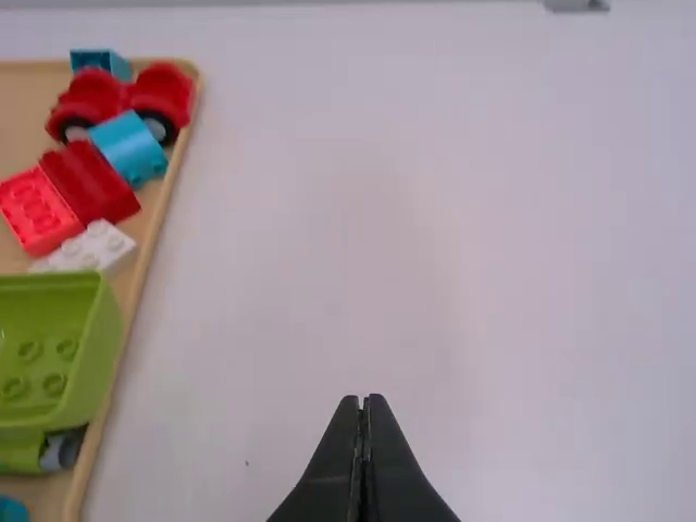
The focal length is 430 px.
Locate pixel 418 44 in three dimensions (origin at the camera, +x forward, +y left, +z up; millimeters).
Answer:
(385, -55, 202)

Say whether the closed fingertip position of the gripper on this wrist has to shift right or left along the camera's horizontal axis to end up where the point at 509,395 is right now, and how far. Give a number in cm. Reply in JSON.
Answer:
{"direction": "right", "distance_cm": 7.1}

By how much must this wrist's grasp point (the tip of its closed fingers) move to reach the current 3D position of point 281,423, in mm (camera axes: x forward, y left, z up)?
(95, 35, -37)

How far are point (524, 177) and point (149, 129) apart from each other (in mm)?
253

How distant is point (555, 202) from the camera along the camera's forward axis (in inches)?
10.62

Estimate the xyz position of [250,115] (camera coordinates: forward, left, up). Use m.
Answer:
(0.321, 0.081, 0.113)

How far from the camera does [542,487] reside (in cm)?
17.5

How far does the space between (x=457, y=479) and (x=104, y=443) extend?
154 mm

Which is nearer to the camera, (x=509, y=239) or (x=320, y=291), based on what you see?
(x=320, y=291)

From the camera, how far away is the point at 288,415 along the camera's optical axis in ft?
0.63

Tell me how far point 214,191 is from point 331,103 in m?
0.12

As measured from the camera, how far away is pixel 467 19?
0.41m

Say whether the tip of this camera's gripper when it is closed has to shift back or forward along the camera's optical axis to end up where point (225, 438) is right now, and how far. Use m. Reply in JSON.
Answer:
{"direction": "forward", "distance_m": 0.091}

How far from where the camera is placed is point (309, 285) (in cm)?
23.3

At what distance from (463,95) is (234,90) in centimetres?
18.4

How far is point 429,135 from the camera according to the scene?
0.31 meters

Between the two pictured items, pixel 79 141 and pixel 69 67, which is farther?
pixel 69 67

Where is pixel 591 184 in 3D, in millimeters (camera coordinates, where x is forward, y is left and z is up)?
(280, -155, 54)

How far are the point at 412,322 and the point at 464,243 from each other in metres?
0.06

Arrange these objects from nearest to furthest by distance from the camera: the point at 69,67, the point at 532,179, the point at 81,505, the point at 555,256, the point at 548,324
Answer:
1. the point at 81,505
2. the point at 548,324
3. the point at 555,256
4. the point at 532,179
5. the point at 69,67

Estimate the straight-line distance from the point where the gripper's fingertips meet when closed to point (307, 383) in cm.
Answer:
11.1

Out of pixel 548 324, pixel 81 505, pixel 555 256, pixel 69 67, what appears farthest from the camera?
pixel 69 67

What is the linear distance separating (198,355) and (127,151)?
139mm

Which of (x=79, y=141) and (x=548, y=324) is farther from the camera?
(x=79, y=141)

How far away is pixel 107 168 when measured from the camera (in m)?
0.25

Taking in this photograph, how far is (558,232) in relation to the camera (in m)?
0.26

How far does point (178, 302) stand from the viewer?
0.23 m
